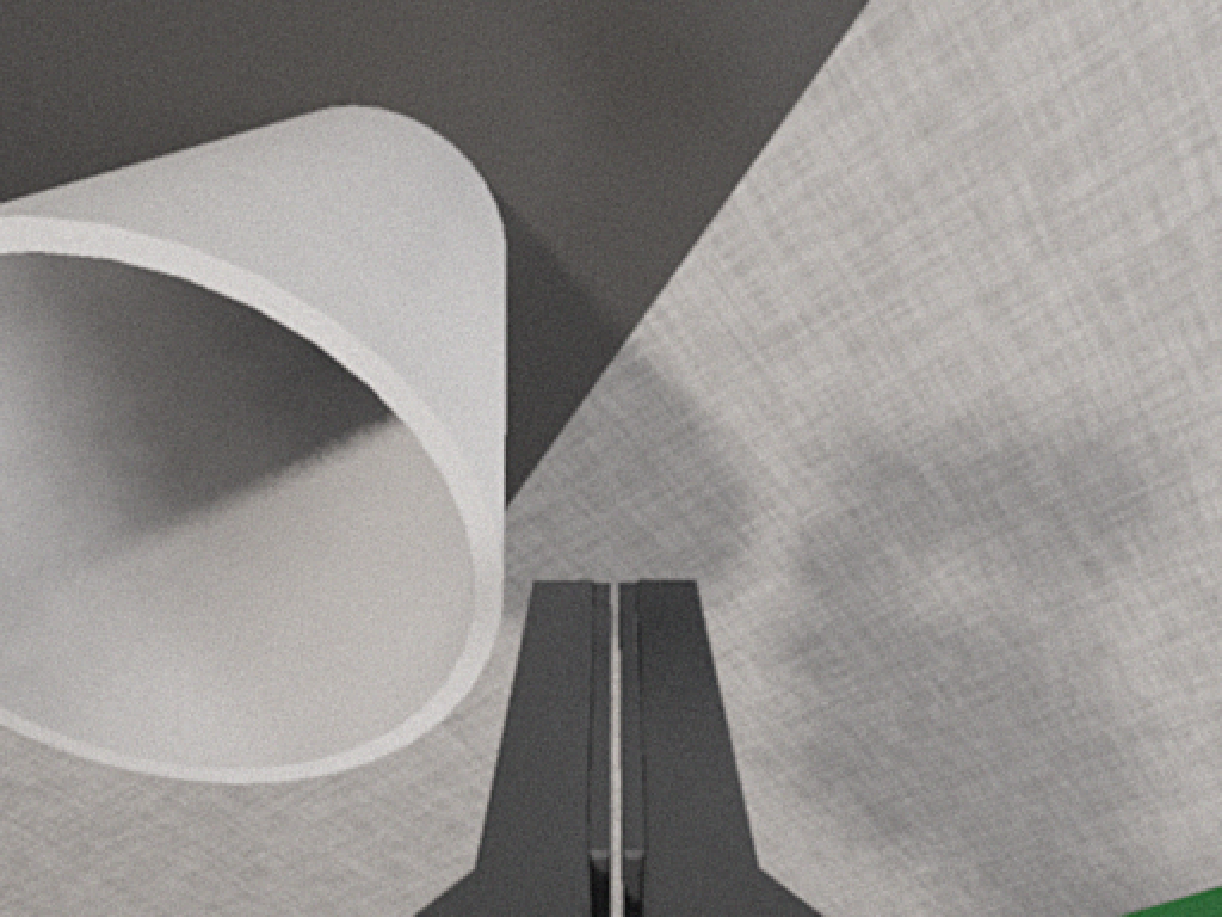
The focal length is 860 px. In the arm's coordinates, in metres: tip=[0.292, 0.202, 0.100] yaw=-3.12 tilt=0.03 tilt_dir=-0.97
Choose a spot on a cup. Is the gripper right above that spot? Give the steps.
Cup: pixel (244, 457)
Spot straight below the gripper: (621, 246)
Gap right in the picture ~ -0.067 m
Gap up in the picture ~ -0.024 m
Picture right, in the arm's axes = (cos(yaw), sin(yaw)) = (cos(-3.12), sin(-3.12)) = (-1.000, -0.022)
Picture up, in the arm's axes = (-sin(yaw), cos(yaw)) = (0.022, -1.000)
Move = gap right * picture right + gap up * picture up = -0.067 * (-1.000, -0.022) + (-0.024) * (0.022, -1.000) = (0.066, 0.025) m
Goal = tip + move = (0.292, 0.202) + (0.066, 0.025) = (0.358, 0.227) m
Length of the move = sqrt(0.066**2 + 0.025**2) = 0.071 m
Lined up (within 0.02 m)? 0.071 >= 0.02, so no
